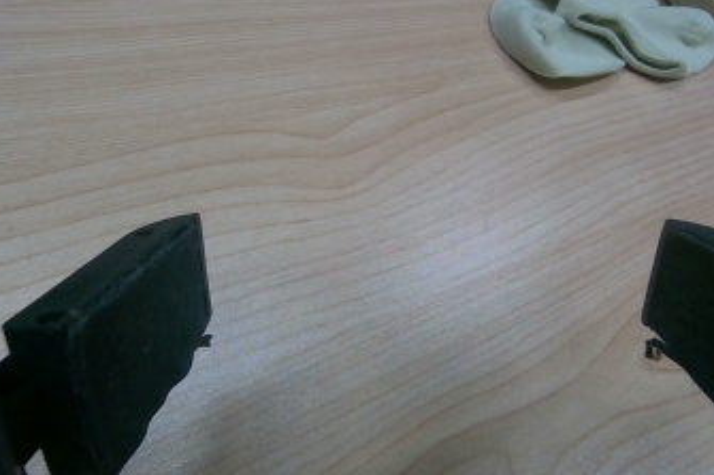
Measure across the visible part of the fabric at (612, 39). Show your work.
Physical size ~ 12.4 cm
Opposite edges: (490, 11), (708, 61)
Size in the image = sqrt((708 - 490)**2 + (61 - 11)**2) = 224 px
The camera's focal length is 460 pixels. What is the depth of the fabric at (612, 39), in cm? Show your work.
Depth = focal length * physical size / size in the image = 460 * 12.4 / 224 = 25.5 cm
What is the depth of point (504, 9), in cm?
24.5
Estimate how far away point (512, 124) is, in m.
0.195
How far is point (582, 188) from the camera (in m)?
0.177
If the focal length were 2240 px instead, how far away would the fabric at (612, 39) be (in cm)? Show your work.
Depth = focal length * physical size / size in the image = 2240 * 12.4 / 224 = 124.0 cm
